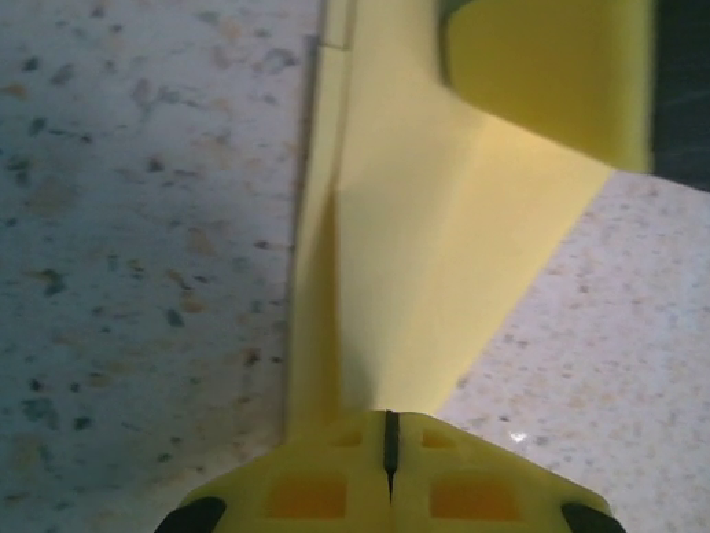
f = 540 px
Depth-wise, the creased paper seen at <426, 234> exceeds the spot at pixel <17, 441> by 3.0 centimeters.
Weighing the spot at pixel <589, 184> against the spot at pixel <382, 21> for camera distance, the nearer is the spot at pixel <382, 21>.
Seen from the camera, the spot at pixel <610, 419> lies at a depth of 16.8 centimeters.
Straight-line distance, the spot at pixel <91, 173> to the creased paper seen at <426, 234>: 6.0 centimeters.
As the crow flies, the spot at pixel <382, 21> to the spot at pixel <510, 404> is 9.7 centimeters.
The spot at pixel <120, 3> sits 6.8 centimeters from the camera.
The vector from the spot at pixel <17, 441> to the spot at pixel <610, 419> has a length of 16.0 centimeters.
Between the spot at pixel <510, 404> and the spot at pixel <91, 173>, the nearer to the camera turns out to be the spot at pixel <91, 173>.
